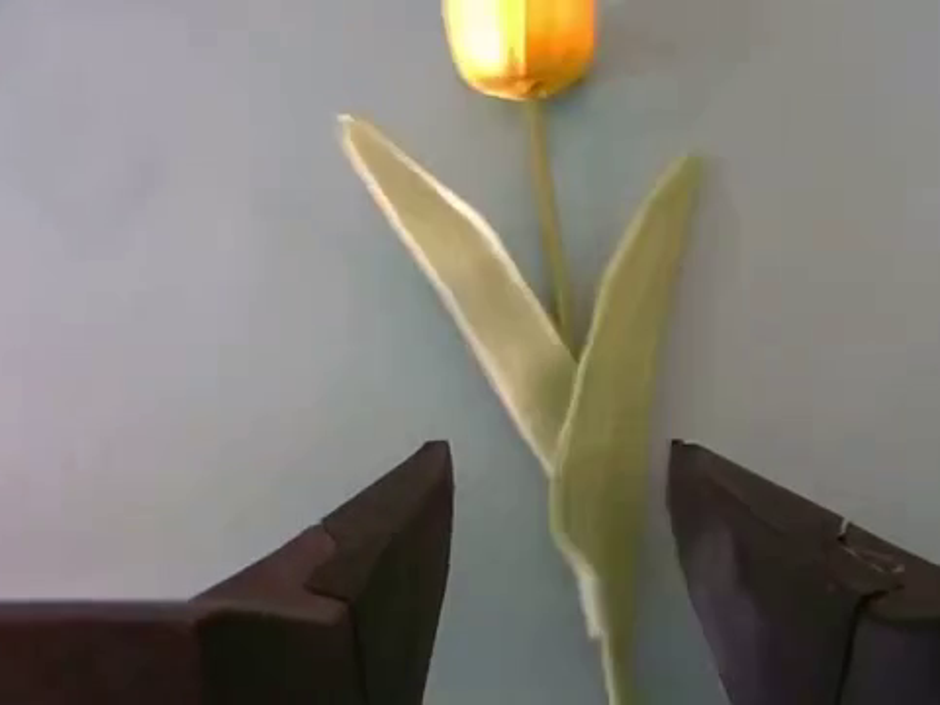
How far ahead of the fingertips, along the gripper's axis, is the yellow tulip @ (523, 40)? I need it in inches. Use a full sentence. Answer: The remaining forward travel before the fingers are even with the yellow tulip @ (523, 40) is 2.3 inches.
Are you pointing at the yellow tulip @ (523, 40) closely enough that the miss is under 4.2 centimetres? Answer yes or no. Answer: No.
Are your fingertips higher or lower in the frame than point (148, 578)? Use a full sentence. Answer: In the frame, the fingertips appear higher than point (148, 578).
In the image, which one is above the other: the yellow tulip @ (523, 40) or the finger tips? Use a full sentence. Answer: In the image, the yellow tulip @ (523, 40) is above the finger tips.
